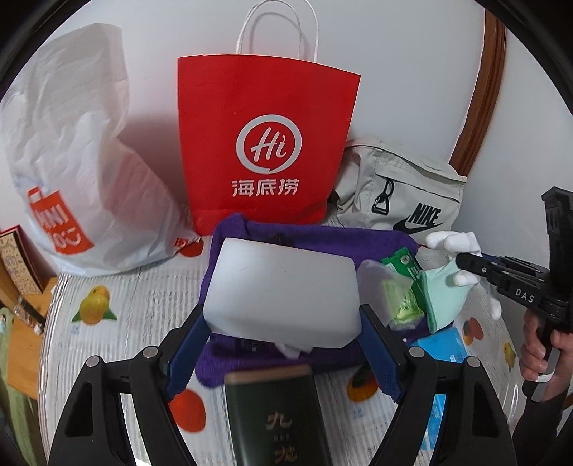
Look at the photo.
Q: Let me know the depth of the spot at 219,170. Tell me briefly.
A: Looks like 10.7 inches.
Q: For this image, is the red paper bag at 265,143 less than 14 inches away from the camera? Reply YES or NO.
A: YES.
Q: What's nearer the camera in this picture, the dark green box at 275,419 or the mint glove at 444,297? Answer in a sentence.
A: That's the dark green box.
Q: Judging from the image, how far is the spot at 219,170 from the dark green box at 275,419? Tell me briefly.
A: Roughly 11.3 inches in a straight line.
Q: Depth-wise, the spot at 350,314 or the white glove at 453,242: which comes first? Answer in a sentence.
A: It looks like the spot at 350,314 is nearer.
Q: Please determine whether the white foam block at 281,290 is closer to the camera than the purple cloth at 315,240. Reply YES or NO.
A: YES.
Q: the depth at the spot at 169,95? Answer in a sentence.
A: The camera is 10.0 inches from the spot at 169,95.
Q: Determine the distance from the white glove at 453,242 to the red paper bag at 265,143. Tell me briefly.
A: Around 9.6 inches.
